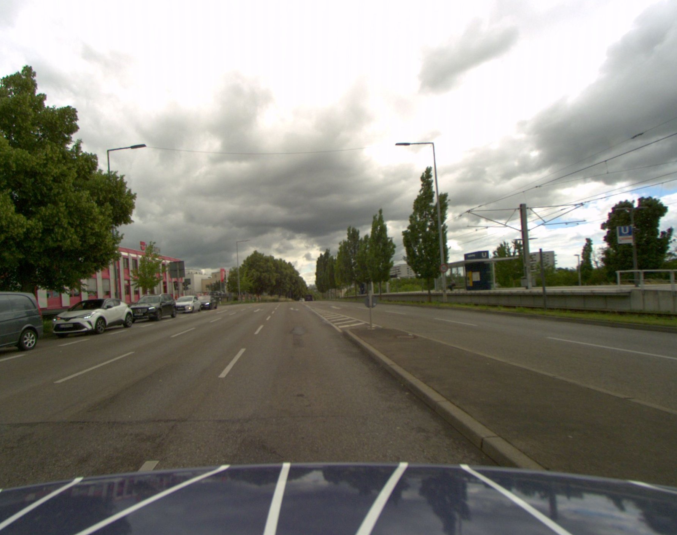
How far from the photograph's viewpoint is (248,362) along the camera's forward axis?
7700 millimetres

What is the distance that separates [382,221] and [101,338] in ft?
100

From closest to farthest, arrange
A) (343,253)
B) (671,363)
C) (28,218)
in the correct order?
(671,363)
(28,218)
(343,253)

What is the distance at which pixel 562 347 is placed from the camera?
30.4 ft

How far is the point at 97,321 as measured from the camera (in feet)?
42.0

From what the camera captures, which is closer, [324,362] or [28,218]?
[324,362]

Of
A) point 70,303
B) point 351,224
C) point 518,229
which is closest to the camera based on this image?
point 518,229

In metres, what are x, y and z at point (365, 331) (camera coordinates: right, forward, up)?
(0.84, 11.74, -2.16)

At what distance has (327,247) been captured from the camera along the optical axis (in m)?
76.7

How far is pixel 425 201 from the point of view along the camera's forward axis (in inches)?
1097

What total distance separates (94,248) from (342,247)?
135 ft

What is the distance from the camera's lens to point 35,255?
41.5ft

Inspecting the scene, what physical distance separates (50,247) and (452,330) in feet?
51.7

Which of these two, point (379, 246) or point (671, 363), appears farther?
point (379, 246)

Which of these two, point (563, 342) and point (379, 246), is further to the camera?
point (379, 246)

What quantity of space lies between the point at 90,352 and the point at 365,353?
7.92 metres

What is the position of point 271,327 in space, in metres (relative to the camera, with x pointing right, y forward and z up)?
(-3.02, 14.86, -2.64)

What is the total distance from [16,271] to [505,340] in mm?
20674

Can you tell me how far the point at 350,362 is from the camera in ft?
25.1

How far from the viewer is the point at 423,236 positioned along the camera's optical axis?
27034 mm

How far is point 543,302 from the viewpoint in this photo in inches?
955

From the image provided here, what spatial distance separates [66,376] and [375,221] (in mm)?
34366

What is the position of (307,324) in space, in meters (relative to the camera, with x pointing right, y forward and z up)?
(-1.51, 15.92, -2.65)
